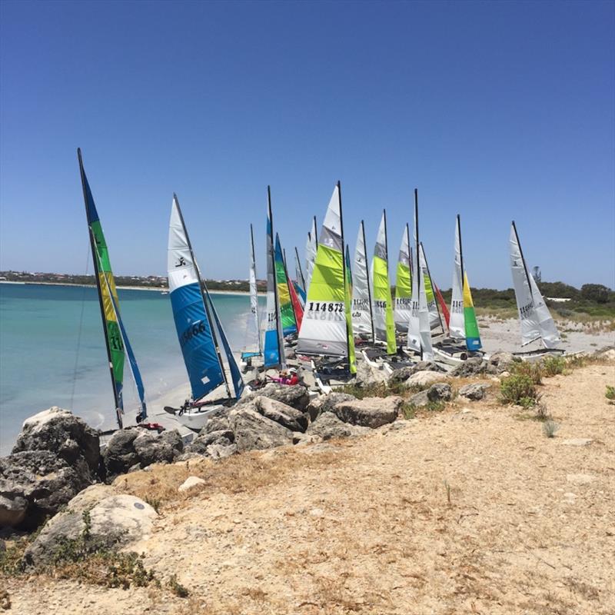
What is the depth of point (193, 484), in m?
5.727
